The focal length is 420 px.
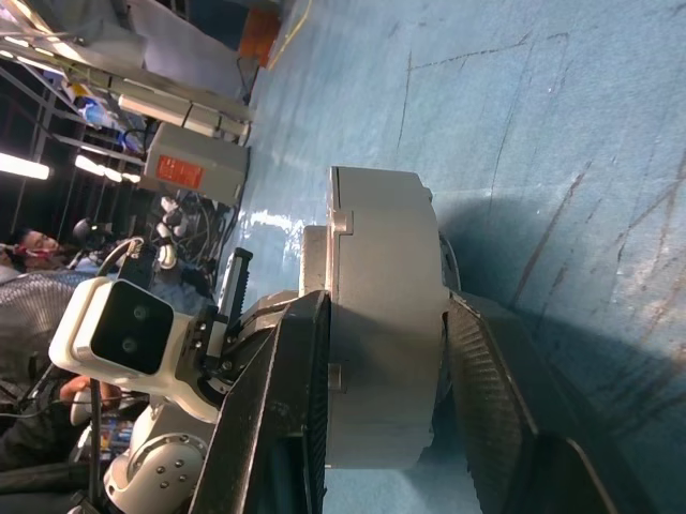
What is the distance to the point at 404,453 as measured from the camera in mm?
108

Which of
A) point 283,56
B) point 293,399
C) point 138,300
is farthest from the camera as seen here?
point 283,56

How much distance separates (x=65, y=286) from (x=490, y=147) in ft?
4.336

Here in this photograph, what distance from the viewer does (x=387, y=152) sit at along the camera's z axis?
226mm

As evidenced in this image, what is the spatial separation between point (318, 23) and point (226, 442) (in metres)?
0.530

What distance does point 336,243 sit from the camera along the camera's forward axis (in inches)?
4.04

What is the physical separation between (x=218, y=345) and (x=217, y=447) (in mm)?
163

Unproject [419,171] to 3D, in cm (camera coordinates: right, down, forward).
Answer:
(3.6, -3.8, 18.8)

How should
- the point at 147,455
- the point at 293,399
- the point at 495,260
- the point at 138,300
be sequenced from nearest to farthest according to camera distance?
1. the point at 293,399
2. the point at 495,260
3. the point at 138,300
4. the point at 147,455

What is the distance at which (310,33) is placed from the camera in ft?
1.747

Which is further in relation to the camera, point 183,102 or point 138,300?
point 183,102

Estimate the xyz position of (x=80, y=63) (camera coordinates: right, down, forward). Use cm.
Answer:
(-47.8, -36.1, 77.4)

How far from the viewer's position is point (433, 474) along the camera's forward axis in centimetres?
13.4

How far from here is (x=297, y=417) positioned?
62 millimetres

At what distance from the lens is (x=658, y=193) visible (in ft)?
0.293

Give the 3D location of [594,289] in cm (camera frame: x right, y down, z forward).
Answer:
(5.9, 0.7, 9.7)

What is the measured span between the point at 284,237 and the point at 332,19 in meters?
0.234

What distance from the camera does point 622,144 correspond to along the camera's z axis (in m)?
0.100

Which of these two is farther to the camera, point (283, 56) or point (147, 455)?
point (283, 56)

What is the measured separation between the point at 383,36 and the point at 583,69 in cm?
18.8

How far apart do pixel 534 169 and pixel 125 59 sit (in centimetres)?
86.4

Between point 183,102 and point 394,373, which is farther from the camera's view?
point 183,102

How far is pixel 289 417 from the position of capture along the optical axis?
0.062 m
